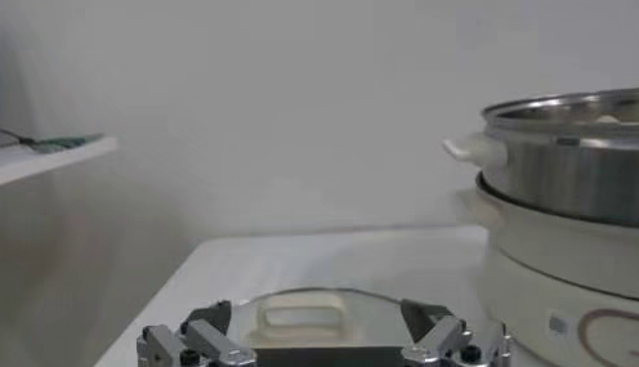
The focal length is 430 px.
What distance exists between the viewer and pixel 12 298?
847 mm

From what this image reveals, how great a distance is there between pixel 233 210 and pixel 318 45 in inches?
12.76

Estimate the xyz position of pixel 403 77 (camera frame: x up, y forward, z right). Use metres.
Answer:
(0.168, 0.706, 0.134)

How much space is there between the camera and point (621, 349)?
1.087 ft

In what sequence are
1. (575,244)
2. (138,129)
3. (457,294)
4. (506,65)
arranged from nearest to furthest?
1. (575,244)
2. (457,294)
3. (506,65)
4. (138,129)

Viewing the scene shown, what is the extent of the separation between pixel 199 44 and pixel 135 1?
0.12 metres

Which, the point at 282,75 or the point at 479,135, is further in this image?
the point at 282,75

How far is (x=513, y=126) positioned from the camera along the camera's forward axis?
376 millimetres

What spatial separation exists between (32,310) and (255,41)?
0.73m

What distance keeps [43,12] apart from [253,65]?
0.38m

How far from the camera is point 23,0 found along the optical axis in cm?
72.2

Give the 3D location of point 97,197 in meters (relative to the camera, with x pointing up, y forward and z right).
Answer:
(-0.027, 0.790, -0.428)

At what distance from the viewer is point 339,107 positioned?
0.72 meters

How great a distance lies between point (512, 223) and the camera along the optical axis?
39.3cm

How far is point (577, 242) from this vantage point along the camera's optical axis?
1.120 feet

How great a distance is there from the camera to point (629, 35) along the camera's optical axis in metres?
0.67

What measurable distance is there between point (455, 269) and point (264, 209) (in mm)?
351

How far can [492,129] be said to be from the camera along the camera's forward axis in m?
0.41

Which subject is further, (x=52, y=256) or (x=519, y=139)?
(x=52, y=256)

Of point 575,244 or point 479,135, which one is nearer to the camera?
point 575,244

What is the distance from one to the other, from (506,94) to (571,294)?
427 mm

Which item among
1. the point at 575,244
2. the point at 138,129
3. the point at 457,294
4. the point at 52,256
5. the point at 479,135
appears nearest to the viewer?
the point at 575,244

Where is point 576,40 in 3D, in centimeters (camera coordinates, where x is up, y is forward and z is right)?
(21.3, 67.5, 38.4)
